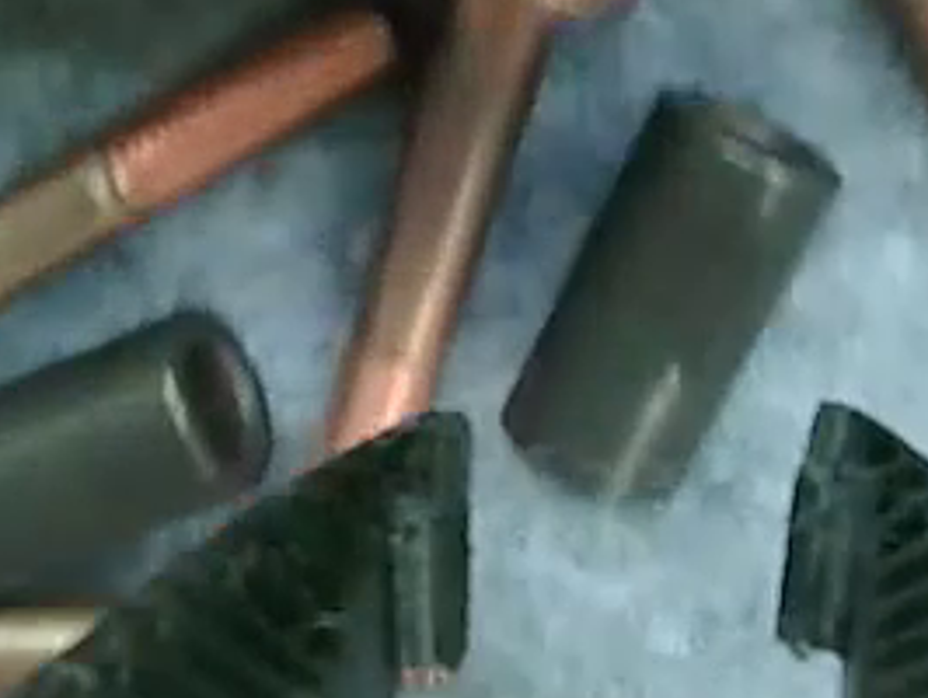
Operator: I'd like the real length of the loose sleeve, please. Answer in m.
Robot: about 0.039 m
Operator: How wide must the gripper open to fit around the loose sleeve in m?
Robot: about 0.017 m
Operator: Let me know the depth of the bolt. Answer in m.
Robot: about 0.135 m
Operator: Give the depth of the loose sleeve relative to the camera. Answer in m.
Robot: about 0.137 m
